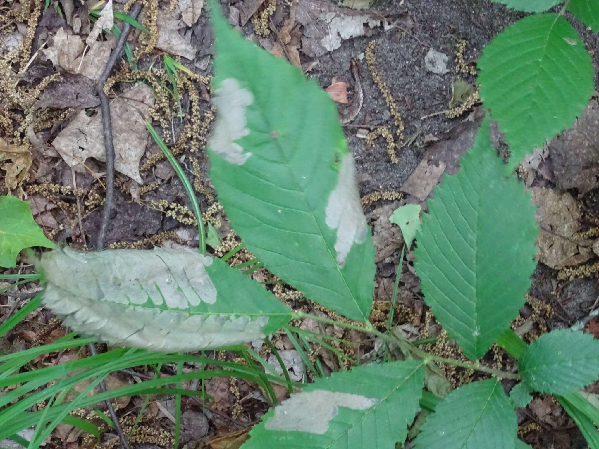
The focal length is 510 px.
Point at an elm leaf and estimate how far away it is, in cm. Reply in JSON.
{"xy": [477, 250], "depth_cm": 22.3}
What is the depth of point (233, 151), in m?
0.19
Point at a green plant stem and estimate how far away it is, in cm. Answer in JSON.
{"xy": [412, 348], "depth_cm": 25.2}
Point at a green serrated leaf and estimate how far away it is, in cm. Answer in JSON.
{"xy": [158, 299], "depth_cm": 19.9}
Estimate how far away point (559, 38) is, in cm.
27.6
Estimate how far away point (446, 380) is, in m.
0.36
